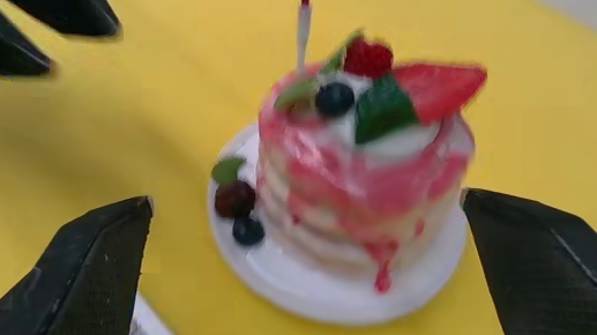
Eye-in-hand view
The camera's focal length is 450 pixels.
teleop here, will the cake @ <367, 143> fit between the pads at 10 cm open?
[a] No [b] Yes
b
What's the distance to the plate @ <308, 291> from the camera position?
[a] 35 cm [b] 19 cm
b
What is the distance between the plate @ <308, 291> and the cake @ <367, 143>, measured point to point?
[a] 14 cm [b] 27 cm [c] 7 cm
c
